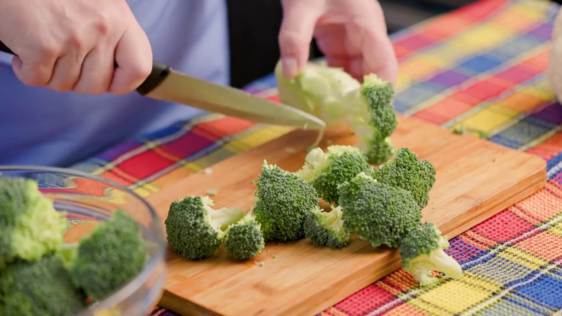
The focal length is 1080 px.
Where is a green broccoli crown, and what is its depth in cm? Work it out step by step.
Position in the image: (109, 256)
Edges: (84, 290), (135, 221)
Size in pixels = √((135 - 84)² + (290 - 221)²) = 86 px
Real size ≈ 6.1 cm
Depth = focal length × real size / size in pixels = 1080 × 6.1 / 86 = 76.6 cm
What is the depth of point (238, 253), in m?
0.895
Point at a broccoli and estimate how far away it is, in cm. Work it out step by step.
Position in the image: (345, 104)
Edges: (276, 67), (393, 131)
Size in pixels = √((393 - 276)² + (131 - 67)²) = 133 px
Real size ≈ 13.6 cm
Depth = focal length × real size / size in pixels = 1080 × 13.6 / 133 = 110.4 cm
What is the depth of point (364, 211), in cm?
89.6
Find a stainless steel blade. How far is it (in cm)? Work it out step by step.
Position in the image: (230, 102)
Edges: (158, 85), (325, 124)
Size in pixels = √((325 - 158)² + (124 - 85)²) = 171 px
Real size ≈ 16.8 cm
Depth = focal length × real size / size in pixels = 1080 × 16.8 / 171 = 106.1 cm
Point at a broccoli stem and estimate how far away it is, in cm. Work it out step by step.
Position in the image: (226, 216)
Edges: (210, 218), (246, 214)
Size in pixels = √((246 - 210)² + (218 - 214)²) = 36 px
Real size ≈ 3.0 cm
Depth = focal length × real size / size in pixels = 1080 × 3.0 / 36 = 90.0 cm
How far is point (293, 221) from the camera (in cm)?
92.2
